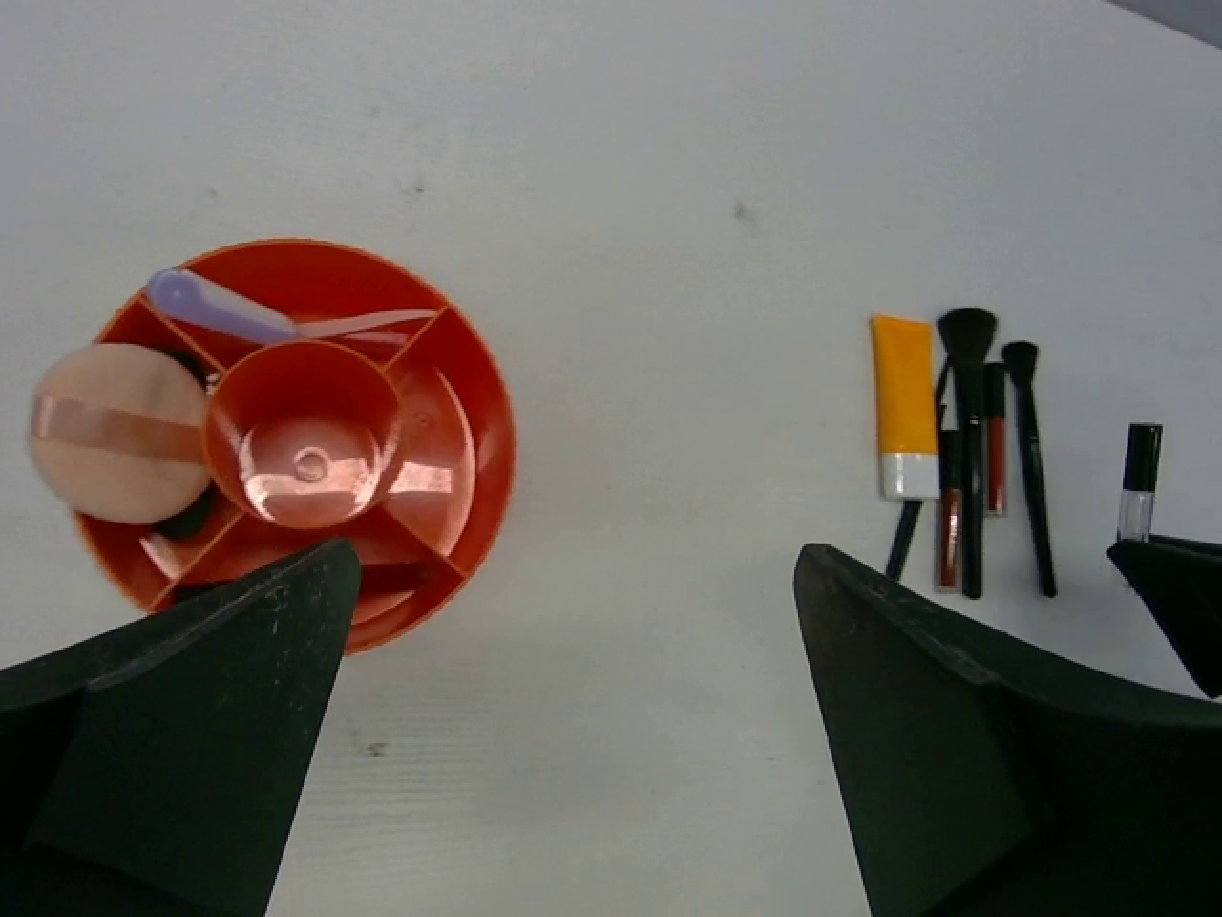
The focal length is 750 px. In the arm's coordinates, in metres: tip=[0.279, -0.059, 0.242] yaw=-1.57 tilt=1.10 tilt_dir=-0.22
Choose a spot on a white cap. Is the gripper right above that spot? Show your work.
White cap: at (909, 472)
Where the gripper would land: (443, 575)
Gap right in the picture: about 0.288 m
Gap up in the picture: about 0.066 m
Picture right, in the arm's axes = (cos(yaw), sin(yaw)) = (cos(-1.57), sin(-1.57)) = (0.001, -1.000)
Picture up, in the arm's axes = (-sin(yaw), cos(yaw)) = (1.000, 0.001)
Move = gap right * picture right + gap up * picture up = 0.288 * (0.001, -1.000) + 0.066 * (1.000, 0.001) = (0.066, -0.288) m
New position = tip + move = (0.279, -0.059) + (0.066, -0.288) = (0.345, -0.347) m
Distance to move = sqrt(0.066^2 + (-0.288)^2) = 0.295 m
Lined up (within 0.02 m)? 0.295 >= 0.02, so no
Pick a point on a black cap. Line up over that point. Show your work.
Black cap: at (1135, 482)
Where the gripper would land: (443, 575)
Gap right in the picture: about 0.335 m
Gap up in the picture: about 0.049 m
Picture right, in the arm's axes = (cos(yaw), sin(yaw)) = (cos(-1.57), sin(-1.57)) = (0.001, -1.000)
Picture up, in the arm's axes = (-sin(yaw), cos(yaw)) = (1.000, 0.001)
Move = gap right * picture right + gap up * picture up = 0.335 * (0.001, -1.000) + 0.049 * (1.000, 0.001) = (0.049, -0.335) m
New position = tip + move = (0.279, -0.059) + (0.049, -0.335) = (0.328, -0.394) m
Distance to move = sqrt(0.049^2 + (-0.335)^2) = 0.339 m
Lined up before the move (within 0.02 m)? 0.339 >= 0.02, so no
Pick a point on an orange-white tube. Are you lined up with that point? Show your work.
Orange-white tube: at (902, 339)
Where the gripper would land: (443, 575)
Gap right in the picture: about 0.293 m
Gap up in the picture: about 0.152 m
Picture right, in the arm's axes = (cos(yaw), sin(yaw)) = (cos(-1.57), sin(-1.57)) = (0.001, -1.000)
Picture up, in the arm's axes = (-sin(yaw), cos(yaw)) = (1.000, 0.001)
Move = gap right * picture right + gap up * picture up = 0.293 * (0.001, -1.000) + 0.152 * (1.000, 0.001) = (0.152, -0.293) m
New position = tip + move = (0.279, -0.059) + (0.152, -0.293) = (0.431, -0.352) m
Distance to move = sqrt(0.152^2 + (-0.293)^2) = 0.330 m
Lined up (within 0.02 m)? 0.330 >= 0.02, so no
